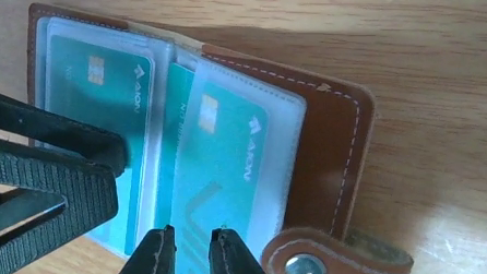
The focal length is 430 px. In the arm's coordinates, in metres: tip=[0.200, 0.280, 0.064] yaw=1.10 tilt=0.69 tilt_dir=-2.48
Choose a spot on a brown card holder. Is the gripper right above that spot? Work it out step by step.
Brown card holder: pixel (360, 272)
Going straight down, the gripper lands at: (258, 205)
Error right in the image ~ 0.030 m
Error up in the image ~ -0.007 m
Image right, in the arm's axes = (cos(yaw), sin(yaw)) = (cos(1.10), sin(1.10)) = (0.454, 0.891)
Image up, in the arm's axes = (-sin(yaw), cos(yaw)) = (-0.891, 0.454)
Move = error right * image right + error up * image up = 0.030 * (0.454, 0.891) + (-0.007) * (-0.891, 0.454) = (0.020, 0.024) m
Target = tip + move = (0.200, 0.280) + (0.020, 0.024) = (0.220, 0.304) m
Distance to move = sqrt(0.020**2 + 0.024**2) = 0.031 m
Lined up (within 0.02 m)? 0.031 >= 0.02, so no
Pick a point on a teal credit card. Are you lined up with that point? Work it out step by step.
Teal credit card: pixel (220, 154)
Going straight down, the gripper lands at: (258, 205)
Error right in the image ~ -0.016 m
Error up in the image ~ 0.010 m
Image right, in the arm's axes = (cos(yaw), sin(yaw)) = (cos(1.10), sin(1.10)) = (0.454, 0.891)
Image up, in the arm's axes = (-sin(yaw), cos(yaw)) = (-0.891, 0.454)
Move = error right * image right + error up * image up = -0.016 * (0.454, 0.891) + 0.010 * (-0.891, 0.454) = (-0.016, -0.010) m
Target = tip + move = (0.200, 0.280) + (-0.016, -0.010) = (0.184, 0.270) m
Distance to move = sqrt((-0.016)**2 + (-0.010)**2) = 0.019 m
Lined up (within 0.02 m)? 0.019 < 0.02, so yes
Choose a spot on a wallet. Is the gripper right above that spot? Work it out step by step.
Wallet: pixel (249, 145)
Going straight down, the gripper lands at: (258, 205)
Error right in the image ~ -0.005 m
Error up in the image ~ 0.016 m
Image right, in the arm's axes = (cos(yaw), sin(yaw)) = (cos(1.10), sin(1.10)) = (0.454, 0.891)
Image up, in the arm's axes = (-sin(yaw), cos(yaw)) = (-0.891, 0.454)
Move = error right * image right + error up * image up = -0.005 * (0.454, 0.891) + 0.016 * (-0.891, 0.454) = (-0.017, 0.003) m
Target = tip + move = (0.200, 0.280) + (-0.017, 0.003) = (0.183, 0.283) m
Distance to move = sqrt((-0.017)**2 + 0.003**2) = 0.017 m
Lined up (within 0.02 m)? 0.017 < 0.02, so yes
